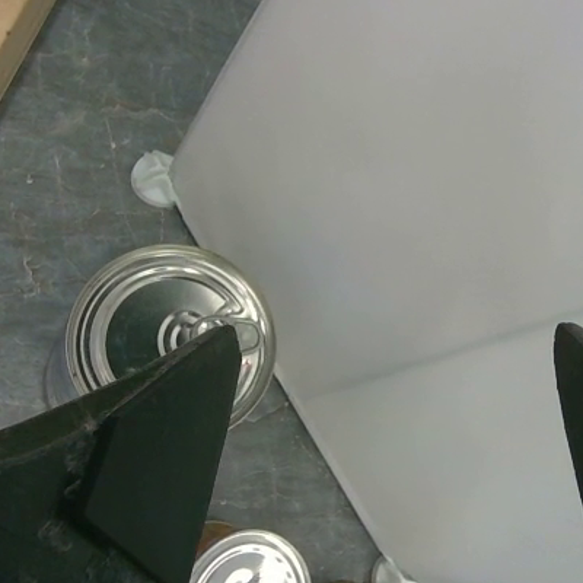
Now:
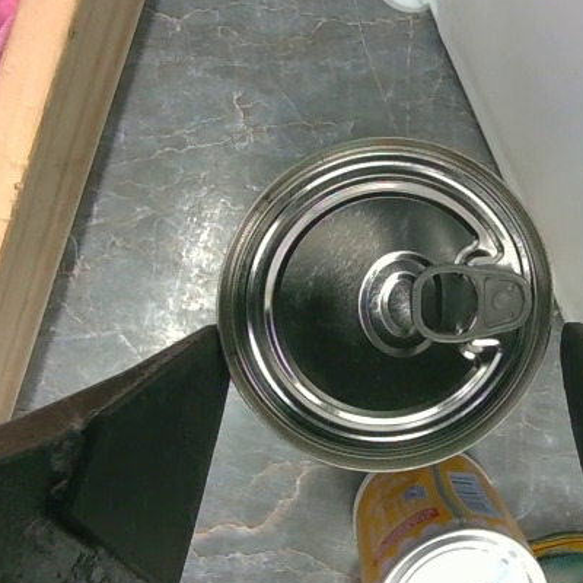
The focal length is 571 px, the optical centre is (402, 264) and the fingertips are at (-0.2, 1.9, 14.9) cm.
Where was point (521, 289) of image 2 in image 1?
[256, 330]
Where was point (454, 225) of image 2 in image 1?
[213, 295]
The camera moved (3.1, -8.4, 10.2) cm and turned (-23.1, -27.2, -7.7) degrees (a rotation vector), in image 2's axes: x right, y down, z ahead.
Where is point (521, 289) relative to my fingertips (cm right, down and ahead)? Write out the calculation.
In image 1: (256, 330)
Lens distortion: small
Without the rotation = (256, 330) rotated by (23.1, 27.2, 7.7) degrees = (544, 89)
Disparity in y = 89 - 289 = -200 px
Pixels from centre = 89 - 264 = -175 px
Depth = (focal length · move down - pixels from centre · move ahead) / disparity = (571 · (-8.4) - (-175) · 10.2) / (-200) = (-4796.4 - (-1785)) / (-200) = -3011.4 / (-200) = 15.1 cm
Right of the camera = (x - centre x) · depth / focal length = (521 - 402) · 15.1 / 571 = 3.1 cm
Down from the camera = (y - centre y) · depth / focal length = (289 - 264) · 15.1 / 571 = 0.7 cm
From the fingertips = (right, down, depth) - fingertips = (3.1, 0.7, 15.1) - (-0.2, 1.9, 14.9) = (3.3, -1.2, 0.2) cm
Is that point where the fingertips would close? maybe
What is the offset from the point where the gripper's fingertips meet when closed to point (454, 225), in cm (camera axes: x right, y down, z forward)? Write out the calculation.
In image 1: (213, 295)
Lens distortion: small
Without the rotation = (213, 295) rotated by (23.1, 27.2, 7.7) degrees = (505, 48)
Disparity in y = 48 - 225 = -177 px
Pixels from centre = 48 - 264 = -216 px
Depth = (focal length · move down - pixels from centre · move ahead) / disparity = (571 · (-8.4) - (-216) · 10.2) / (-177) = (-4796.4 - (-2203.2)) / (-177) = -2593.2 / (-177) = 14.7 cm
Right of the camera = (x - centre x) · depth / focal length = (454 - 402) · 14.7 / 571 = 1.3 cm
Down from the camera = (y - centre y) · depth / focal length = (225 - 264) · 14.7 / 571 = -1.0 cm
From the fingertips = (right, down, depth) - fingertips = (1.3, -1.0, 14.7) - (-0.2, 1.9, 14.9) = (1.5, -2.9, -0.2) cm
Is that point where the fingertips would close? no
